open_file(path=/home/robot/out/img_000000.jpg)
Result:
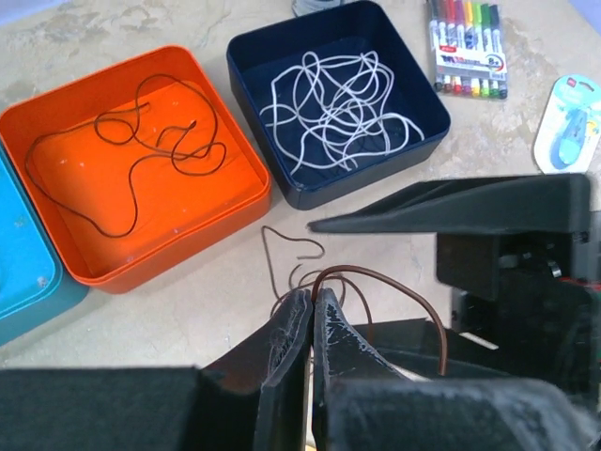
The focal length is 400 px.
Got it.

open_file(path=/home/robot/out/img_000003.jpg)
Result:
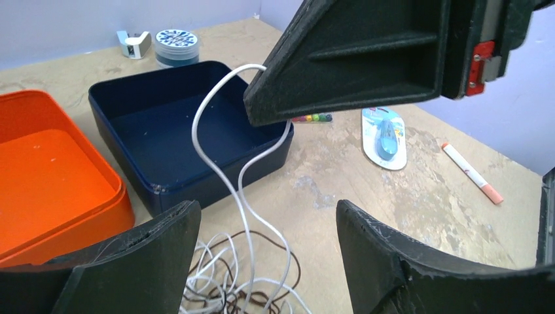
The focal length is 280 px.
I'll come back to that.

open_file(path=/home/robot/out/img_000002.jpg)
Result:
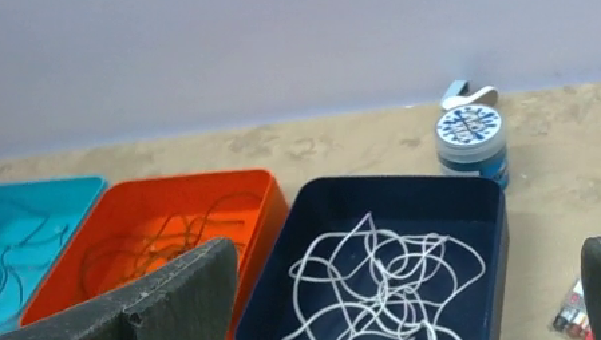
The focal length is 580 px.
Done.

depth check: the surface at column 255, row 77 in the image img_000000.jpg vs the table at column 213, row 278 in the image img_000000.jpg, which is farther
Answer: The surface at column 255, row 77 in the image img_000000.jpg is the more distant one.
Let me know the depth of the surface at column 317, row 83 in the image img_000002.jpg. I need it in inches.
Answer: Its depth is about 27.5 inches.
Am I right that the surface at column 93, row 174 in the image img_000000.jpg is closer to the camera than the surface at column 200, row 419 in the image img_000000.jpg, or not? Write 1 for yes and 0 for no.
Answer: 0
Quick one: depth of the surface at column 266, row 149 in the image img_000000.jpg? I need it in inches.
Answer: That's 16.1 inches.
